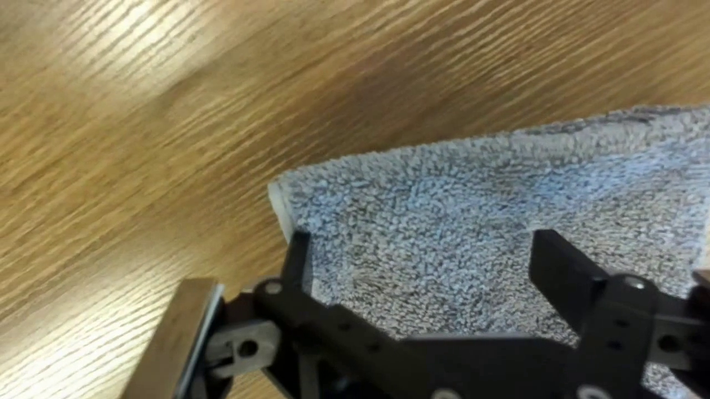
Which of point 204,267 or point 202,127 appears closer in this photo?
point 202,127

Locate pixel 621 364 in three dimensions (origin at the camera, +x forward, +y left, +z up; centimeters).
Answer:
(7.7, -5.0, -3.1)

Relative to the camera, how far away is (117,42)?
0.495 feet

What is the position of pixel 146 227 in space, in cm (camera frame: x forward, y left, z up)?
(17.8, 9.2, -1.1)

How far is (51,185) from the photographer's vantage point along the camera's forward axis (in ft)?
0.56

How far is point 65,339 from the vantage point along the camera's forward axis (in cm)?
20.0

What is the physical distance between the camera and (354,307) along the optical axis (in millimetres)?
179

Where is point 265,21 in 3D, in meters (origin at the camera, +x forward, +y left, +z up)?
(0.149, 0.034, 0.066)

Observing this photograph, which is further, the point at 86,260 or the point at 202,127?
the point at 86,260

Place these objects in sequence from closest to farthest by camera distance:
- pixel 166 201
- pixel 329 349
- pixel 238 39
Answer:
pixel 329 349
pixel 238 39
pixel 166 201

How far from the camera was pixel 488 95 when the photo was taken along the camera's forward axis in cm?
16.0

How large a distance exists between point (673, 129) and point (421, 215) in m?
0.10

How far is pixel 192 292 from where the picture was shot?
0.11m

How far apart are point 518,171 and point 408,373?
4.37 inches

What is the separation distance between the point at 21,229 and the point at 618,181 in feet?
0.83

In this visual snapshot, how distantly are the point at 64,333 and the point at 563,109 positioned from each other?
25.0 cm

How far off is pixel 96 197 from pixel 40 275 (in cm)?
5.2

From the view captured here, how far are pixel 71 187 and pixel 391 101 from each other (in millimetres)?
137

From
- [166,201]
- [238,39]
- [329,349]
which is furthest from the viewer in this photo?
[166,201]

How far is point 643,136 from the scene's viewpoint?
0.512ft

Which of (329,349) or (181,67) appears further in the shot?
(181,67)

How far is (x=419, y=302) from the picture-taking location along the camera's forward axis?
0.18 m

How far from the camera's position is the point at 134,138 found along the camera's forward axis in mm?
163
